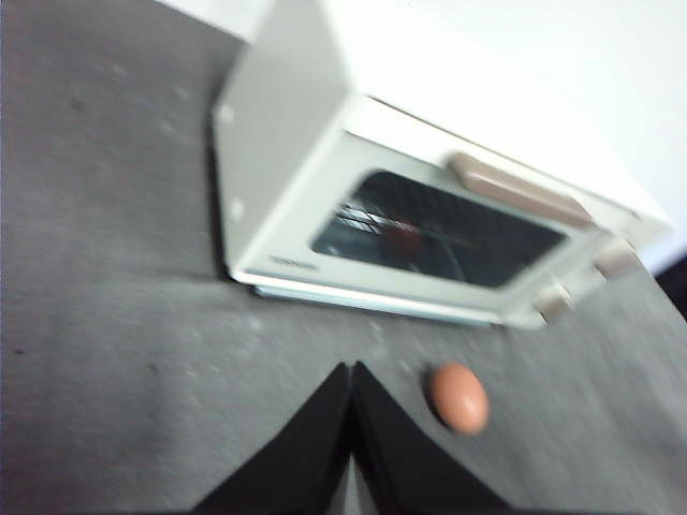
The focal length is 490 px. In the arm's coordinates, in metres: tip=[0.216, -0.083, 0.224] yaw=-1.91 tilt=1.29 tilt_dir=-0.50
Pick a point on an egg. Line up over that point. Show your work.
Egg: at (458, 396)
Spot straight below the gripper: below the image
Gap right in the image ≈ 0.200 m
Gap up in the image ≈ 0.168 m
Image right, in the arm's axes = (cos(yaw), sin(yaw)) = (cos(-1.91), sin(-1.91)) = (-0.333, -0.943)
Image up, in the arm's axes = (-sin(yaw), cos(yaw)) = (0.943, -0.333)
Move = gap right * image right + gap up * image up = 0.200 * (-0.333, -0.943) + 0.168 * (0.943, -0.333) = (0.092, -0.245) m
New position = tip + move = (0.216, -0.083) + (0.092, -0.245) = (0.308, -0.328) m
Length of the move = sqrt(0.092^2 + (-0.245)^2) = 0.262 m
Lined up before moving (within 0.02 m)? 0.262 >= 0.02, so no
